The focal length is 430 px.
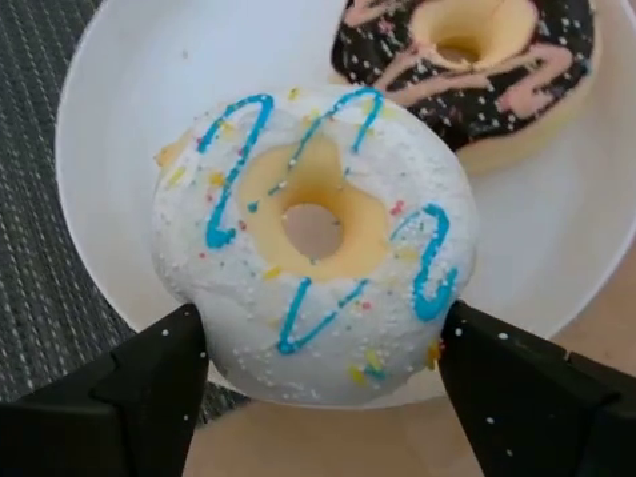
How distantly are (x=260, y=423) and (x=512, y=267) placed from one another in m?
0.094

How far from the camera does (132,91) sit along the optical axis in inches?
6.22

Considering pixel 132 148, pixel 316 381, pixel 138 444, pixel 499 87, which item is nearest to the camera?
pixel 138 444

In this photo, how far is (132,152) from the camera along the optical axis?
0.155 meters

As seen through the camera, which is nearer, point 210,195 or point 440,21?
point 210,195

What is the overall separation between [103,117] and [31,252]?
0.060 metres

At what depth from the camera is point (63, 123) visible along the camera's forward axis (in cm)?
14.7

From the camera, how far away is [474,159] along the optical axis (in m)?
0.136

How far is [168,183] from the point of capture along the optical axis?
91 millimetres

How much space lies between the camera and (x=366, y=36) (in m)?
0.135

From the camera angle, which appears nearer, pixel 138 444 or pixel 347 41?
pixel 138 444

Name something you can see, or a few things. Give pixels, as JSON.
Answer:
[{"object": "white-iced donut", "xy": [312, 244]}, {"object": "chocolate donut", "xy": [470, 60]}]

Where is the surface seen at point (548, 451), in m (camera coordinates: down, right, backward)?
(0.033, 0.036, -0.069)

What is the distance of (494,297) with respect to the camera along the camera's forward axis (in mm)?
137

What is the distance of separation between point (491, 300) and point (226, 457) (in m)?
0.098

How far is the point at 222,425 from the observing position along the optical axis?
5.54 inches

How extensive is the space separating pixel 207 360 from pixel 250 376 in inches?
0.58

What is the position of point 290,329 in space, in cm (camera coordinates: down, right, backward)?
(1.7, -0.5, -8.2)
